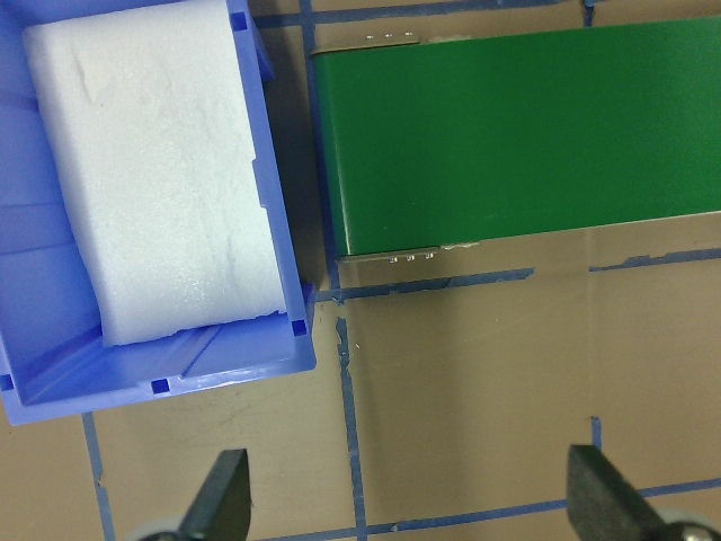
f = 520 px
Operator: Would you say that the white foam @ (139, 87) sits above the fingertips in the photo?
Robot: Yes.
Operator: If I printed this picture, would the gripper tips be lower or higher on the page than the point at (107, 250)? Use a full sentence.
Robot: The gripper tips are lower in the picture.
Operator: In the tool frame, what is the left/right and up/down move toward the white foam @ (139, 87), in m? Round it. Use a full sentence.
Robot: It's 0.19 m left and 0.17 m up in the gripper's frame.
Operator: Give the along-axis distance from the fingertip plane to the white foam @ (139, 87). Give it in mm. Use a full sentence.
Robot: To be level with the white foam @ (139, 87), the gripper must still advance 271 mm.
